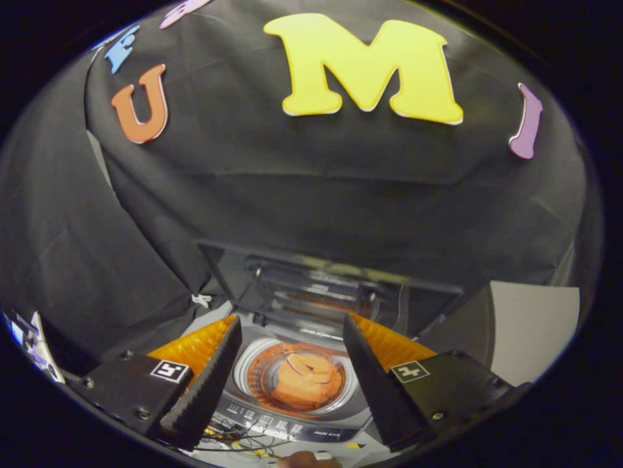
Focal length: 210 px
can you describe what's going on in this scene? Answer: a two-fingered gripper is pointed at an open machine that looks like a top-loading washer, with something orange-brown inside its round opening. behind it hangs a dark cloth with colorful letters on it. the view is round, like it came through a fisheye lens.
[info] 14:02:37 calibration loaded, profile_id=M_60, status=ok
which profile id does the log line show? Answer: the profile id is M_60.
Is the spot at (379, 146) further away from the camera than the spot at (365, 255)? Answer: no
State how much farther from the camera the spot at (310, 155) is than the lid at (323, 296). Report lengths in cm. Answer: 21.7
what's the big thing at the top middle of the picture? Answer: it's a yellow letter m.
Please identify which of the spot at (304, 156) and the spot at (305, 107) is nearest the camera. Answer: spot at (305, 107)
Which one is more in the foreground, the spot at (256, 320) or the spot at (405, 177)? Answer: spot at (256, 320)
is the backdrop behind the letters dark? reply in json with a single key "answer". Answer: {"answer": "yes"}
